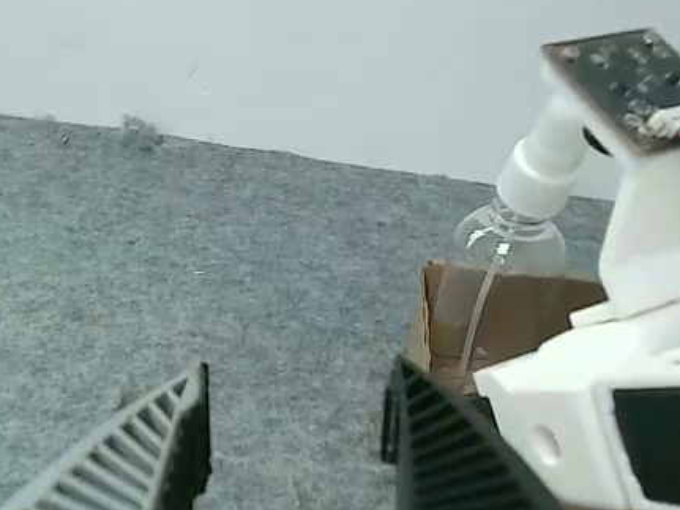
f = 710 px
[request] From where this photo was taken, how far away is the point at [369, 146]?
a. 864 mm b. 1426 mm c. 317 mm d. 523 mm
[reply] d
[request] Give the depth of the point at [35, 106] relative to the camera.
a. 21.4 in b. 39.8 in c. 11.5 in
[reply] a
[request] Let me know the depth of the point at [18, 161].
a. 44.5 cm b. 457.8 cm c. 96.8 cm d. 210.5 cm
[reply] a
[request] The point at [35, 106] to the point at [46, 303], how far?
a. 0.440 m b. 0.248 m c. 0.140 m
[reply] b
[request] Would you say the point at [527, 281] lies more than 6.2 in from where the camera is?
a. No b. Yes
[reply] b
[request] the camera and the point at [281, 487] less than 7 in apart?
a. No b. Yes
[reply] a
